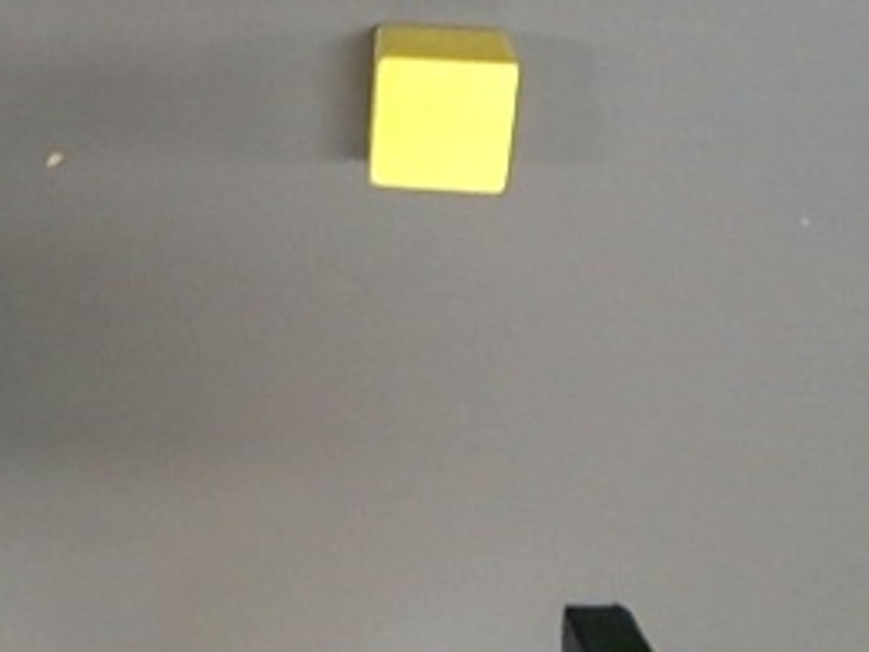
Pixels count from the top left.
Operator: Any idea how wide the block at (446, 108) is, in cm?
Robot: The block at (446, 108): about 5.3 centimetres.
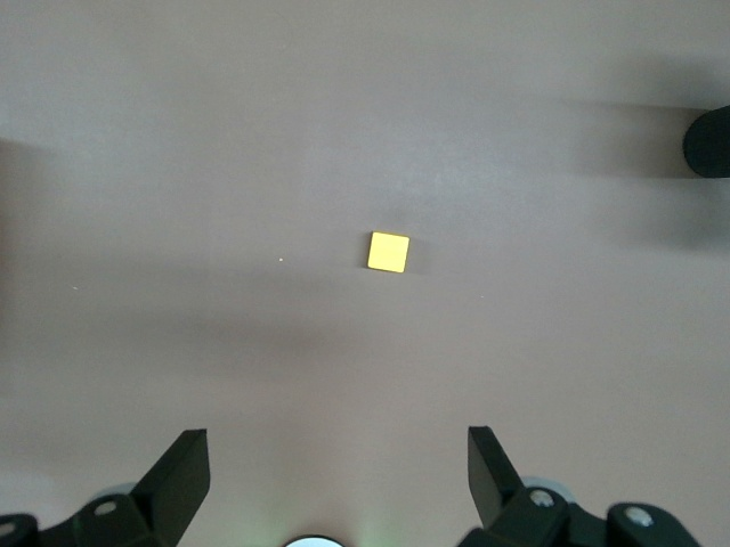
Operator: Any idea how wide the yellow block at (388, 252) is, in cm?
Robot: The yellow block at (388, 252): about 5.5 centimetres.
